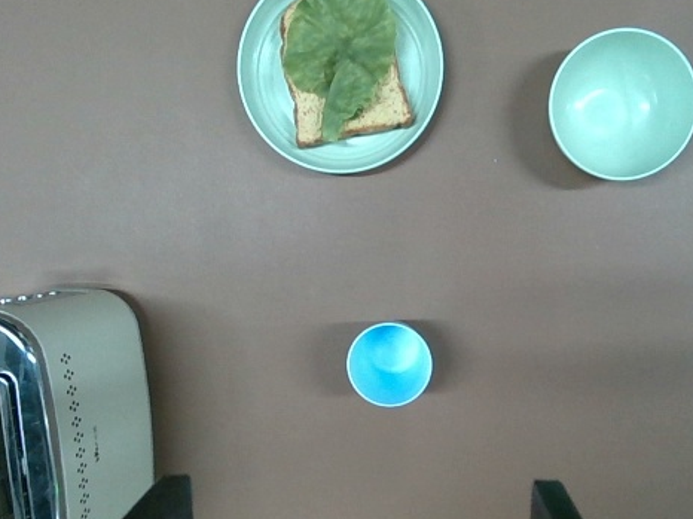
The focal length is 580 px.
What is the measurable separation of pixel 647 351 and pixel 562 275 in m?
0.12

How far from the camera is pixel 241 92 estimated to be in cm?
58.1

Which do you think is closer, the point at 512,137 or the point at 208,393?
the point at 512,137

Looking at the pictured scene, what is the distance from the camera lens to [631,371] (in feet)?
1.87

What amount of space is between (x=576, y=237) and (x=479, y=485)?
28.2 cm

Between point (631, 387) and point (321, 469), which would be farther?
point (321, 469)

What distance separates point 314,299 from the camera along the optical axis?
0.61 m

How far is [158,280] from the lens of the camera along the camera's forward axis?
0.63 m

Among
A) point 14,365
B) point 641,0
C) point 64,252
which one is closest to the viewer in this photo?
point 14,365

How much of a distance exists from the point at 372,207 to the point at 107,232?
0.917ft

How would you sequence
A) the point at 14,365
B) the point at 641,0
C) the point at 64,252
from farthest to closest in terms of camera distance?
the point at 64,252, the point at 641,0, the point at 14,365

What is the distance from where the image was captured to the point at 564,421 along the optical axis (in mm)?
580

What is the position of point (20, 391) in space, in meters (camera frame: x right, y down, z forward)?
(-0.250, 0.102, 0.458)

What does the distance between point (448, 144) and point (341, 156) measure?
108 millimetres

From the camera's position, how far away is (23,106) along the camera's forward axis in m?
0.63

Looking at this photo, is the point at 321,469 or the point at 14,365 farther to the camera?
the point at 321,469

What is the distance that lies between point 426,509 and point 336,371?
180mm

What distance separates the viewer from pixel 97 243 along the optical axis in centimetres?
63.1

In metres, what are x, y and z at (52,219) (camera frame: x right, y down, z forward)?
(-0.307, -0.041, 0.636)

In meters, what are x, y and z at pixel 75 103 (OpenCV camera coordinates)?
(-0.277, -0.159, 0.626)

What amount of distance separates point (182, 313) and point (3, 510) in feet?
0.76

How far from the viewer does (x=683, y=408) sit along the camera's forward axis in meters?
0.56

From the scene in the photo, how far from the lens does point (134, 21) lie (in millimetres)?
614
